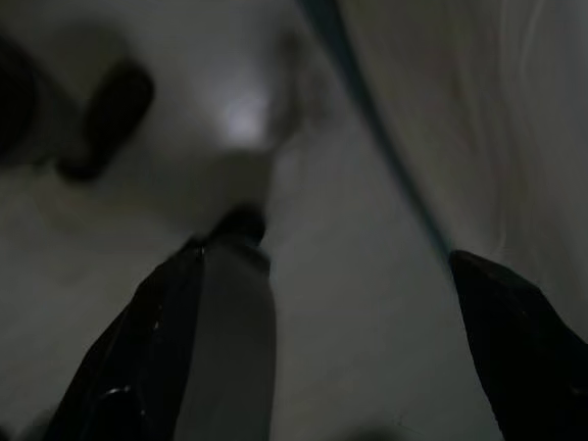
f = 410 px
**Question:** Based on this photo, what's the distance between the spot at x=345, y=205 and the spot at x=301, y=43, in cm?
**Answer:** 25.0cm.

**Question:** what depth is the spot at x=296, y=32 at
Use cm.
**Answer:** 57.0cm.

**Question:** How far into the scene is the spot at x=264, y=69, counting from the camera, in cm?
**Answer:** 59.3cm.

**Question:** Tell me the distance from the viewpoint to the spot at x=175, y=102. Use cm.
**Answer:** 59.2cm.

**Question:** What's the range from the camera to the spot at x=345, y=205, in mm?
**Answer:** 653mm.

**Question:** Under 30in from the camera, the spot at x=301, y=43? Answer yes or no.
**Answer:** Yes.

